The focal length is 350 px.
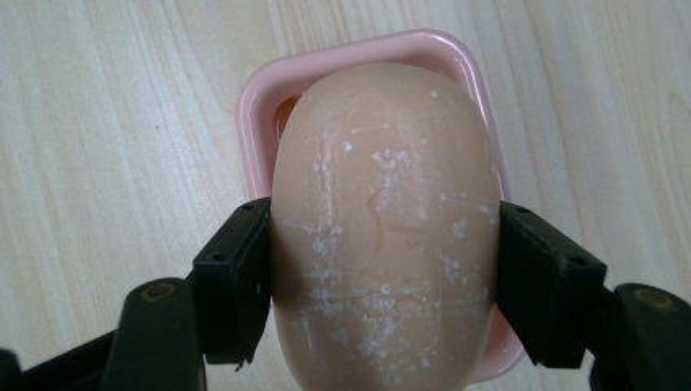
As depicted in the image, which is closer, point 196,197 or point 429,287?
point 429,287

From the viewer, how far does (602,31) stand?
14.9 centimetres

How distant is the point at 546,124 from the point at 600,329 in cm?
10.8

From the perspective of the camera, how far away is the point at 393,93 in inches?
2.95

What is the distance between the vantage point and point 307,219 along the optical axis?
0.074m

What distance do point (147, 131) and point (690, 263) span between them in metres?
0.238

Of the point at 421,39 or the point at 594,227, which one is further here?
the point at 594,227

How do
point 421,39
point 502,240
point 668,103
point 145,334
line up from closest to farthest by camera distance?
point 145,334
point 502,240
point 421,39
point 668,103

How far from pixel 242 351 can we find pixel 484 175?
63 mm

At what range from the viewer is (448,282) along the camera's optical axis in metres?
0.074

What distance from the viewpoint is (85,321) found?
0.151m

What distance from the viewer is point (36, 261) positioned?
151 mm

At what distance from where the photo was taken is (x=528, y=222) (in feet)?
0.261

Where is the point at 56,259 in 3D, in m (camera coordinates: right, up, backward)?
(-0.124, -0.027, -0.151)

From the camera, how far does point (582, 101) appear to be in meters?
0.149

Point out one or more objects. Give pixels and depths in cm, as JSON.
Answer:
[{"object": "soap bar", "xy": [387, 227], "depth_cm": 7.2}]

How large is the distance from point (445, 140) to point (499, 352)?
0.272 ft

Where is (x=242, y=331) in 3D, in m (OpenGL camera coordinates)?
(-0.020, -0.026, -0.068)
